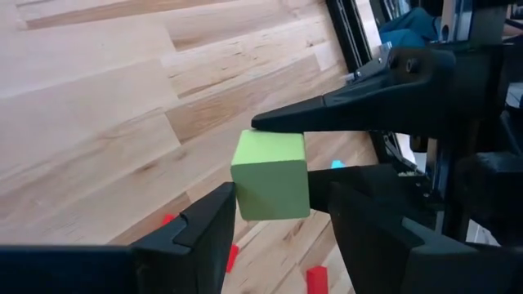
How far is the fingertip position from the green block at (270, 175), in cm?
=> 1.1 cm.
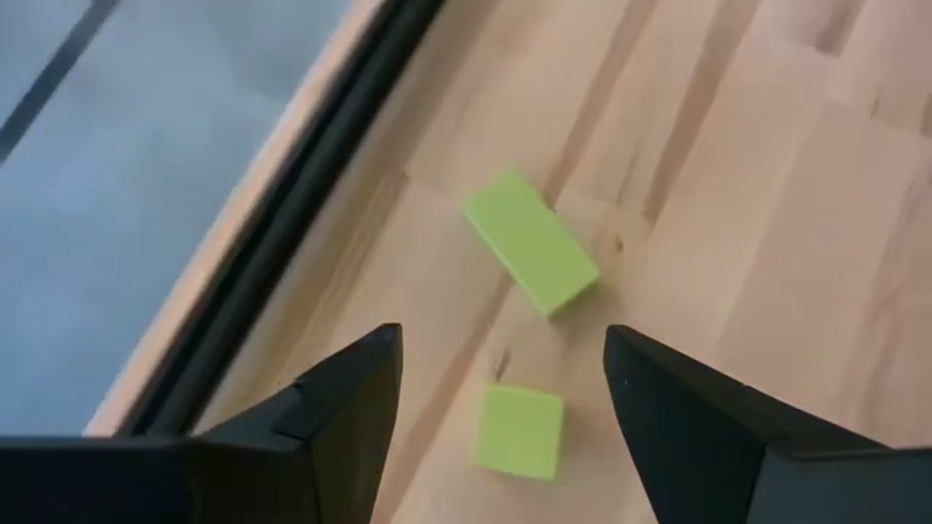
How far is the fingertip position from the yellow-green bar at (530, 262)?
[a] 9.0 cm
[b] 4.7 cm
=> [a] 9.0 cm
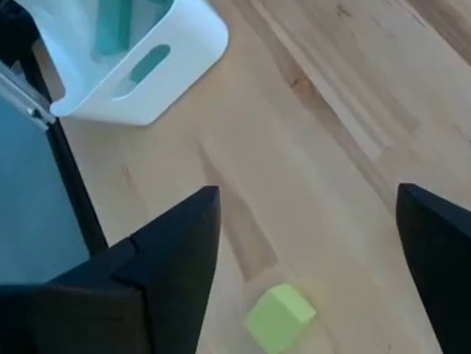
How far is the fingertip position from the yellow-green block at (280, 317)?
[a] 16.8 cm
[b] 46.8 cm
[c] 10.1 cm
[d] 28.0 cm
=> [a] 16.8 cm
